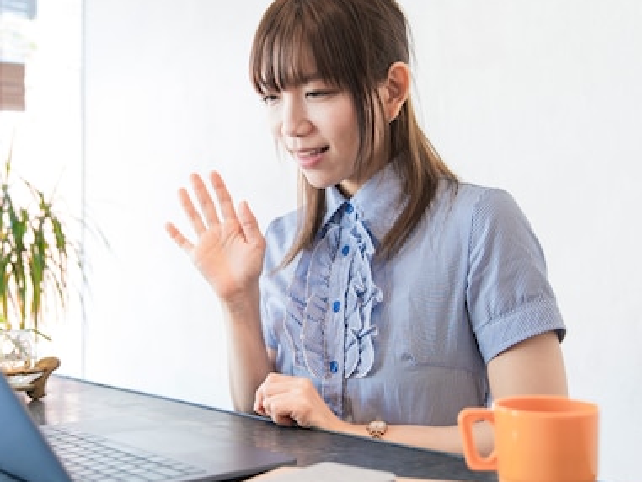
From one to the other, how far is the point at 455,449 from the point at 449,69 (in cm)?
149

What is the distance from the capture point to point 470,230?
1.50 meters

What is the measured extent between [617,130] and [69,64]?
252cm

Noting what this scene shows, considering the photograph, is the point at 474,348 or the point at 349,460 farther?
the point at 474,348

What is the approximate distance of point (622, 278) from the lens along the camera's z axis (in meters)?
2.33

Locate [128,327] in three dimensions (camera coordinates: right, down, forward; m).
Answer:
(-0.75, 0.34, 3.81)

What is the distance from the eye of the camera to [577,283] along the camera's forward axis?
2.42 metres

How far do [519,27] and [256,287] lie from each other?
124cm

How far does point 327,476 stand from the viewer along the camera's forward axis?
829 mm

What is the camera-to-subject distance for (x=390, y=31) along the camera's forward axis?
5.13 ft

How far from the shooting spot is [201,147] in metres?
3.42

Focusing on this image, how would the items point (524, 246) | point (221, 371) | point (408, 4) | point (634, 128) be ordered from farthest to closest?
point (221, 371) > point (408, 4) > point (634, 128) > point (524, 246)

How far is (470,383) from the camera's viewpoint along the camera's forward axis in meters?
1.54

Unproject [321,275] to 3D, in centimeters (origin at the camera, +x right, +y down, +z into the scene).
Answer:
(0, 6, 163)

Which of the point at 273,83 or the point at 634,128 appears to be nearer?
the point at 273,83

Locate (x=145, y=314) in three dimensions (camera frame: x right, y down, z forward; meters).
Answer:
(-0.66, 0.28, 3.72)

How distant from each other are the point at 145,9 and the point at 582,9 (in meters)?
1.84

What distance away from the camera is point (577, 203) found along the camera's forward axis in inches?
94.8

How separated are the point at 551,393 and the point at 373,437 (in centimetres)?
28

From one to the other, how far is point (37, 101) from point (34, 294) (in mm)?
1143

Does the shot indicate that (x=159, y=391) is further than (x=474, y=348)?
Yes

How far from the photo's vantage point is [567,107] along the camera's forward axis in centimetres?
241

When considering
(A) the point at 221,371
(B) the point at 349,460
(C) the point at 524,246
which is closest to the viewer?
(B) the point at 349,460
